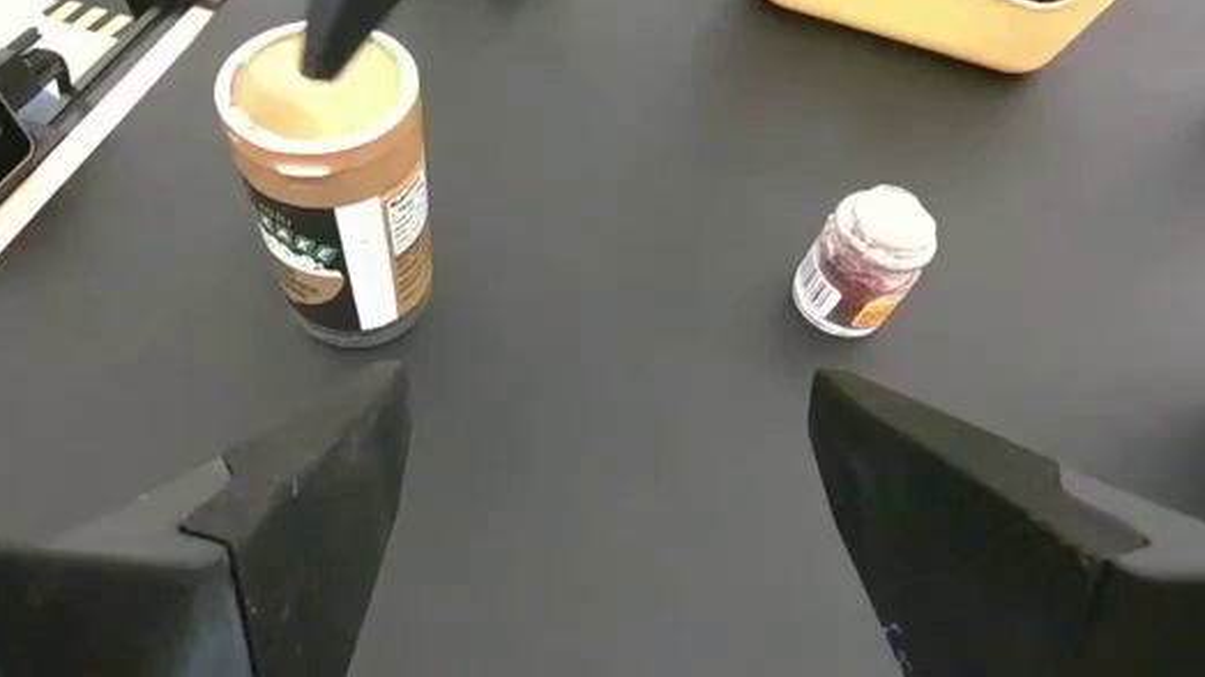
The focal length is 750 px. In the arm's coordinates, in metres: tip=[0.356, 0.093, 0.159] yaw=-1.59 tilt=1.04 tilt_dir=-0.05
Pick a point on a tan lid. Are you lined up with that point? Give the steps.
Tan lid: at (319, 125)
Where the gripper would land if lowered straight down: (557, 642)
Error right in the image: about -0.073 m
Error up in the image: about 0.107 m
Image right, in the arm's axes = (cos(yaw), sin(yaw)) = (cos(-1.59), sin(-1.59)) = (-0.019, -1.000)
Image up, in the arm's axes = (-sin(yaw), cos(yaw)) = (1.000, -0.019)
Move = error right * image right + error up * image up = -0.073 * (-0.019, -1.000) + 0.107 * (1.000, -0.019) = (0.108, 0.071) m
Target = tip + move = (0.356, 0.093) + (0.108, 0.071) = (0.464, 0.164) m
Length of the move = sqrt(0.108^2 + 0.071^2) = 0.129 m
Lined up (within 0.02 m)? 0.129 >= 0.02, so no
